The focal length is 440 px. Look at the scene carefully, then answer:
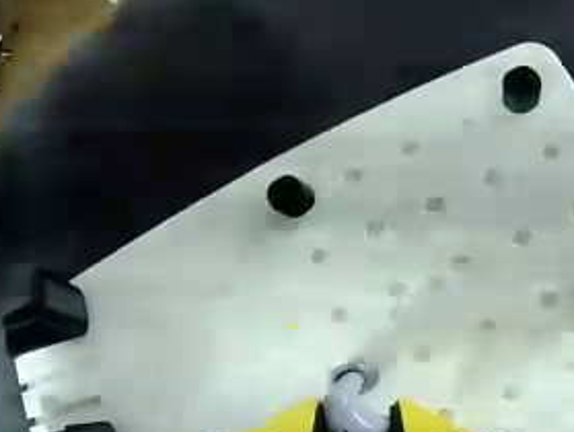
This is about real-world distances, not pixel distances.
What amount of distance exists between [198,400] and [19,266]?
168mm

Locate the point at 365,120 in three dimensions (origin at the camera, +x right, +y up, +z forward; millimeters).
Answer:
(25, 32, 142)

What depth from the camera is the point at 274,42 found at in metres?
0.177

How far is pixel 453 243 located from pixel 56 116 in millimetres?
252

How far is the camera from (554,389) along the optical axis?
96mm

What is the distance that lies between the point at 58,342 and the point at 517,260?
19.2 centimetres

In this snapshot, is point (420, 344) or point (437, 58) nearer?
point (420, 344)

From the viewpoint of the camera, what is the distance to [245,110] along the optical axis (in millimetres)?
174

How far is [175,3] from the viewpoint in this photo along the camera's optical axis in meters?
0.221

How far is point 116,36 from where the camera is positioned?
242 mm

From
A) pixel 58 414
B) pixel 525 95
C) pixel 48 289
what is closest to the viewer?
pixel 525 95

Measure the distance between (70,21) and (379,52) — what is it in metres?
2.188

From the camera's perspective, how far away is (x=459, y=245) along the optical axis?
0.119 meters

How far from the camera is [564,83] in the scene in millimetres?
114

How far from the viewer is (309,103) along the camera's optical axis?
0.161 m

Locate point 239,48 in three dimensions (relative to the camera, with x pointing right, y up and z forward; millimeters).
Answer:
(-23, 75, 186)

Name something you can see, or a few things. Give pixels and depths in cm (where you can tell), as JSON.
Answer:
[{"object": "board", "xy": [461, 221], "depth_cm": 12.0}, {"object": "small white earbud", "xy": [352, 410]}]

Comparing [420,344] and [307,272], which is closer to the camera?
[420,344]
